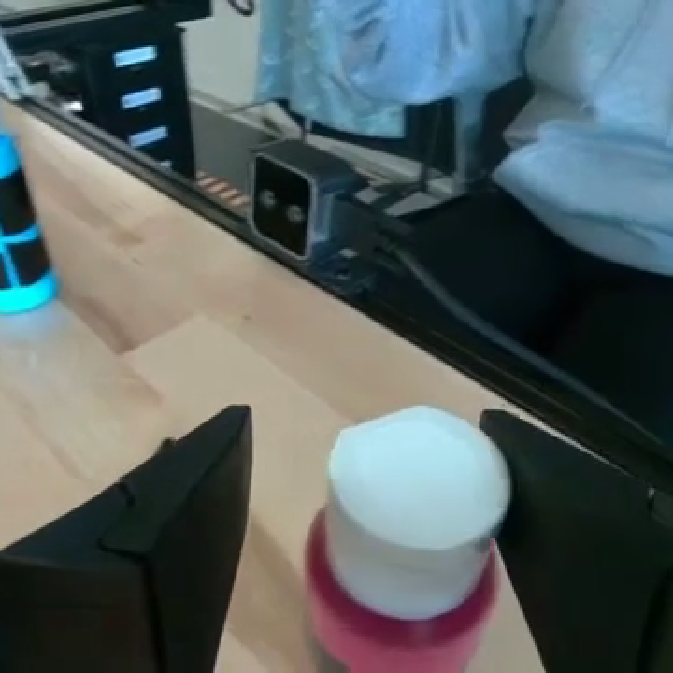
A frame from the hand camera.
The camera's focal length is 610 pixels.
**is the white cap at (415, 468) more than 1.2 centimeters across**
Yep.

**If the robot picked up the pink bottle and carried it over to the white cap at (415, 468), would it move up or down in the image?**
up

